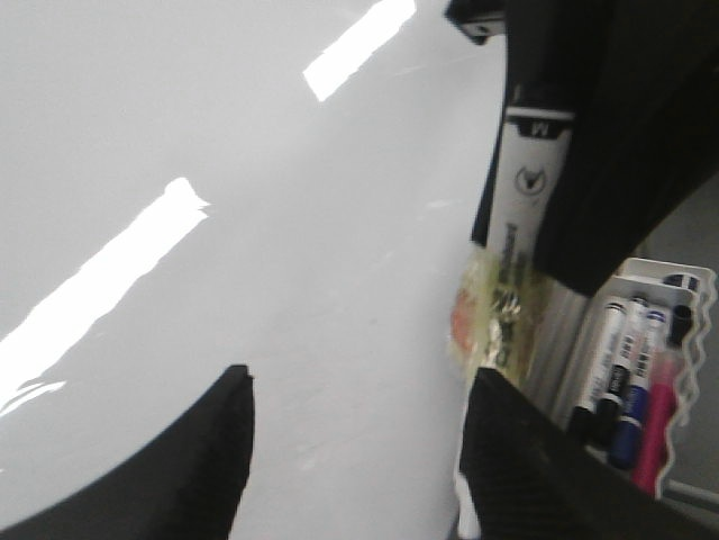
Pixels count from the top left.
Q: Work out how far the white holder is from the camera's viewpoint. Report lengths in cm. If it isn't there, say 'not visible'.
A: 53.8
